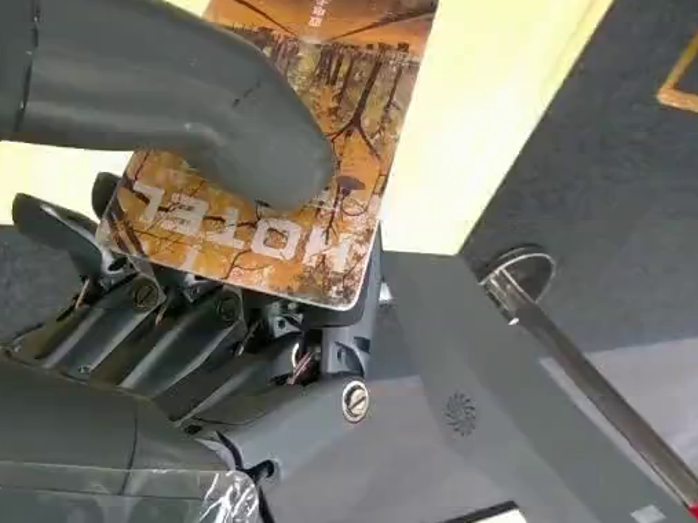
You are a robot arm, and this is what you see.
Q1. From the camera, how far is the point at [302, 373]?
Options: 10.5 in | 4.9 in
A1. 4.9 in

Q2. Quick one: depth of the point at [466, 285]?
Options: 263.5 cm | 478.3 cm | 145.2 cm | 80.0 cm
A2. 145.2 cm

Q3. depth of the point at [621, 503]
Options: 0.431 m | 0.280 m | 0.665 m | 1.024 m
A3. 1.024 m

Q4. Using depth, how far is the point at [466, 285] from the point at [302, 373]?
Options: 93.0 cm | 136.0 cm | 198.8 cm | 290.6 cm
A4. 136.0 cm

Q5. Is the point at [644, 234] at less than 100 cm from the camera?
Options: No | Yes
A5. No

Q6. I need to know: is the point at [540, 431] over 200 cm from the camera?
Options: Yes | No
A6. No

